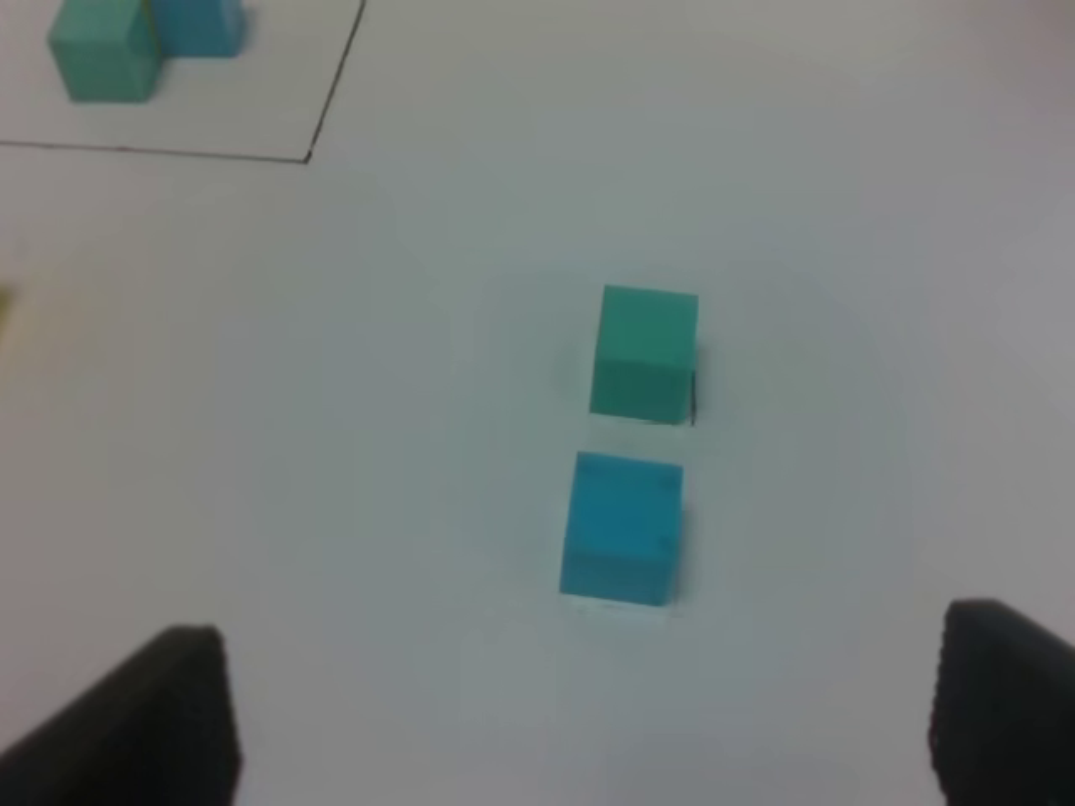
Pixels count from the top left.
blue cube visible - yes
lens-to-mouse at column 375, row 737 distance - not in the image
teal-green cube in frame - yes
